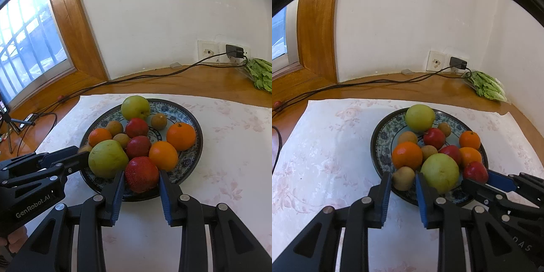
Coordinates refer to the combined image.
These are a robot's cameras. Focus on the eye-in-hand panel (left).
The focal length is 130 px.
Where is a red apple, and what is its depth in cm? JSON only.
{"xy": [141, 173], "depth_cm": 10.7}
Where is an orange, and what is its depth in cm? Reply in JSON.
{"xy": [163, 155], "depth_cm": 13.0}
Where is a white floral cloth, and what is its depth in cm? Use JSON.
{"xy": [246, 159], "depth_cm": 13.1}
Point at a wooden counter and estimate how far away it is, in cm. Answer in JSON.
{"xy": [194, 83], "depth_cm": 28.9}
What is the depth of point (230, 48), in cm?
28.9
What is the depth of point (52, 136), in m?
0.252
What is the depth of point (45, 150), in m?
0.225
